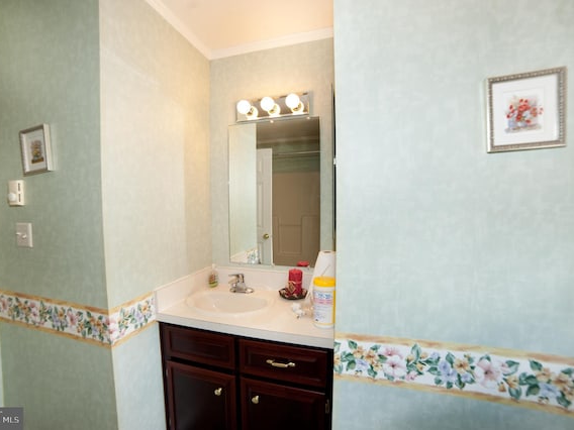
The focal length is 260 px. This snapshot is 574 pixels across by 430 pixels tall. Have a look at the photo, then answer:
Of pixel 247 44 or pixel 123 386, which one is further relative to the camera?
pixel 247 44

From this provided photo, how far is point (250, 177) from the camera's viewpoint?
1.72 meters

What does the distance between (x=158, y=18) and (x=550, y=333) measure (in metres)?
2.03

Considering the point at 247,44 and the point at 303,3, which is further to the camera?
the point at 247,44

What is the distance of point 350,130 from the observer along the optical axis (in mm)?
890

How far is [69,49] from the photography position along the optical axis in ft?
3.56

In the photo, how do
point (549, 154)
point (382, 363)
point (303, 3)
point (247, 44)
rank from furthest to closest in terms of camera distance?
point (247, 44), point (303, 3), point (382, 363), point (549, 154)

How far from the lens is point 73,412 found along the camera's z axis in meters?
1.21

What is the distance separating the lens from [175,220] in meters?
1.46

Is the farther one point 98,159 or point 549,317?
point 98,159

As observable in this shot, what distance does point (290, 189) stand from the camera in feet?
5.39

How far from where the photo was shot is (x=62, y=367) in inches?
47.8

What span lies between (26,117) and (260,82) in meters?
1.23

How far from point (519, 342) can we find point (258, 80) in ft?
5.77

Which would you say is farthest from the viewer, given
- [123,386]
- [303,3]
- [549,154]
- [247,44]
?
[247,44]

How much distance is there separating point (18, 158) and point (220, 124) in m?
1.07

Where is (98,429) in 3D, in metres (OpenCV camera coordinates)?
(-0.86, 0.98, 1.16)

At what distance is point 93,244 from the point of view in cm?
109

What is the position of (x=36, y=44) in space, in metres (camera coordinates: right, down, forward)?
(-1.15, -0.78, 1.15)

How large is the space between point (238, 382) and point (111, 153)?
1169 mm

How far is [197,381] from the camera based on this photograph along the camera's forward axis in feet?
4.18

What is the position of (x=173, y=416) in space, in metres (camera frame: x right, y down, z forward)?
(-0.60, 1.06, 1.35)

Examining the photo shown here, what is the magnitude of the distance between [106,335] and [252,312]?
637mm
